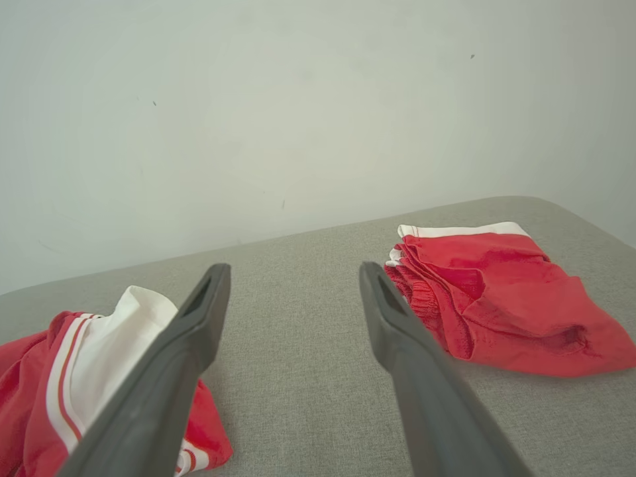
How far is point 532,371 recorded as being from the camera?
235mm

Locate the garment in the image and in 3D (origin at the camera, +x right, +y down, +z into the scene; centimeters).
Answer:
[14, 391], at (-24.0, 12.1, 23.7)

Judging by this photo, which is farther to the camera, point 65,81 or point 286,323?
point 65,81

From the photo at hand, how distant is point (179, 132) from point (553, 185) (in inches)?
29.08

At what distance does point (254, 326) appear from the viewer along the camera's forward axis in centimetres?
33.4

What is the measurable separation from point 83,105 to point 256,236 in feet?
1.332

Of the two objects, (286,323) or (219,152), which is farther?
(219,152)

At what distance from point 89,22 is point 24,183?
14.29 inches

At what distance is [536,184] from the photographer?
654mm

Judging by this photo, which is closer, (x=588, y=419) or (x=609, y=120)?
(x=588, y=419)

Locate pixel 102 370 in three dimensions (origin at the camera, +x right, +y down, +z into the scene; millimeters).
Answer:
(-161, 98, 232)

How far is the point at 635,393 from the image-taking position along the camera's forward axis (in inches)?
8.94

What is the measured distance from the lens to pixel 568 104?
58.5 cm

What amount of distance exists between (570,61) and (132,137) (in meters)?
0.796

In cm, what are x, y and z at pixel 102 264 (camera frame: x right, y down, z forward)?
(-50.1, 6.1, 72.6)

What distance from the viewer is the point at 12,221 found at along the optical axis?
674 mm

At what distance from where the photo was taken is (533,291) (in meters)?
0.273

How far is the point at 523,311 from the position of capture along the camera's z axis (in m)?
0.234
